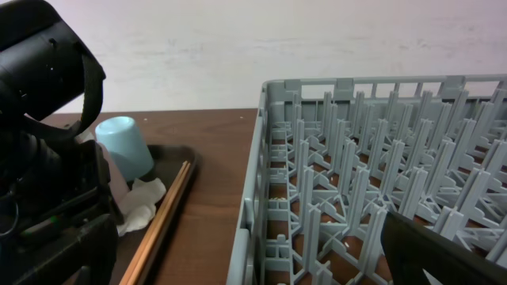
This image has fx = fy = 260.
As seen in the frame, on which horizontal side of the black tray near (169, 155) are the fingertips?
right

Would a straight-line move of 20 centimeters from the gripper's fingertips be enough to reach the light-blue cup? Return a boolean.
False

